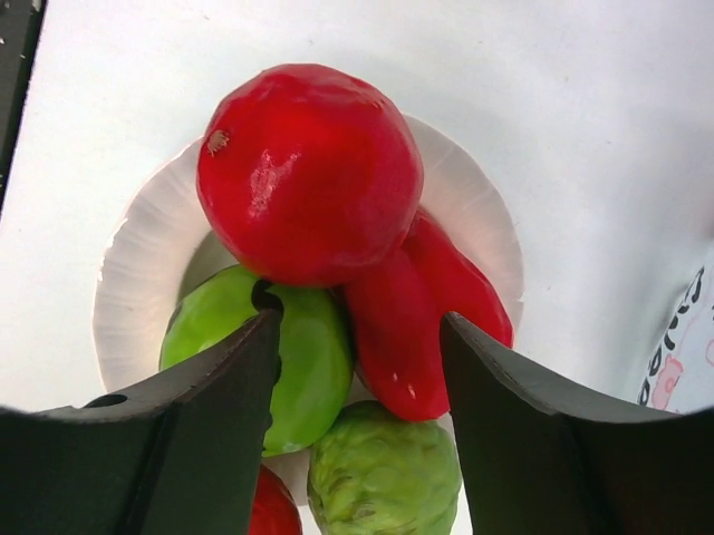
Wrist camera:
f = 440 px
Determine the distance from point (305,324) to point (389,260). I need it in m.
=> 0.043 meters
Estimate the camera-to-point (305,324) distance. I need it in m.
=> 0.167 meters
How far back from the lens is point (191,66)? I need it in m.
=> 0.202 meters
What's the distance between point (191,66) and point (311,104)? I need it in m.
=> 0.110 meters
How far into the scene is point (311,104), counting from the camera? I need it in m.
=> 0.125 meters
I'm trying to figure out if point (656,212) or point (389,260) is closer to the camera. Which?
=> point (389,260)
